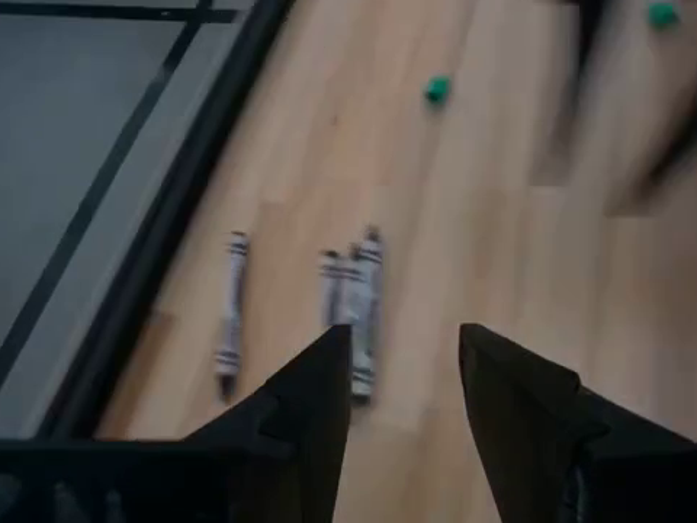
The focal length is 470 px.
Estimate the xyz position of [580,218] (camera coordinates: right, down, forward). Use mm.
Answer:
(116, -21, 228)

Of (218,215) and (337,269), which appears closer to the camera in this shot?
(337,269)

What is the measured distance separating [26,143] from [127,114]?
1.248ft

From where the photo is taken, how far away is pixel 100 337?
239 millimetres

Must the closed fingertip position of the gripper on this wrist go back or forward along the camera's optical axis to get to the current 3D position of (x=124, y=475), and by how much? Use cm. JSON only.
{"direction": "back", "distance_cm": 7.4}

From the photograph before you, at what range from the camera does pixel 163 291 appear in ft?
0.869

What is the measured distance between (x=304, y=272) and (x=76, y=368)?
0.120m

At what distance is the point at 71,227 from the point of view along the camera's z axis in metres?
1.471

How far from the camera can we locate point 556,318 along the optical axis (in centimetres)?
21.0

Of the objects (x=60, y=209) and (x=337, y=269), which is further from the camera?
(x=60, y=209)

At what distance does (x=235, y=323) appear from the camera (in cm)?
24.2

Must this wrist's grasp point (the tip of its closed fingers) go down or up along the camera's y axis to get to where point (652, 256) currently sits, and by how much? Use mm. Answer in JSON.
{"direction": "up", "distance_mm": 22}

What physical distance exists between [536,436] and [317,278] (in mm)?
184

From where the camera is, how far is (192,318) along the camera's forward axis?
25.3cm

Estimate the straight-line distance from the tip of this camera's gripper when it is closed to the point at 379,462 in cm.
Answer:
11.5

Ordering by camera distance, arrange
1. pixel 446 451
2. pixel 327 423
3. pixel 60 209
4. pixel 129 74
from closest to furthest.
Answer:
pixel 327 423, pixel 446 451, pixel 60 209, pixel 129 74

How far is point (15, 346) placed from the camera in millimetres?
1324

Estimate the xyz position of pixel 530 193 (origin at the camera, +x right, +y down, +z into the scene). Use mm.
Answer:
(95, -35, 240)

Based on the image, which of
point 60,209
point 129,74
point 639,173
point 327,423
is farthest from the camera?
point 129,74

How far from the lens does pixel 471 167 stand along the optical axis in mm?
255

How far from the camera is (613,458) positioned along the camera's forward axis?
5.2 cm

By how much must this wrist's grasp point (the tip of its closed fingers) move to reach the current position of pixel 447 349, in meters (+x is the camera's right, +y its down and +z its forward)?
(0.030, 0.021, 0.107)

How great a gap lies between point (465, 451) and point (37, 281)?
1546 millimetres

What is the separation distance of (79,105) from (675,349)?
6.465ft

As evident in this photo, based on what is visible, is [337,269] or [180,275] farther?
[180,275]

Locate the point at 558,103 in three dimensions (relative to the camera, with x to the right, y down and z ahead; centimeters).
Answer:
(11.9, -8.9, 26.1)

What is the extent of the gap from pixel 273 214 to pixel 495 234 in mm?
123
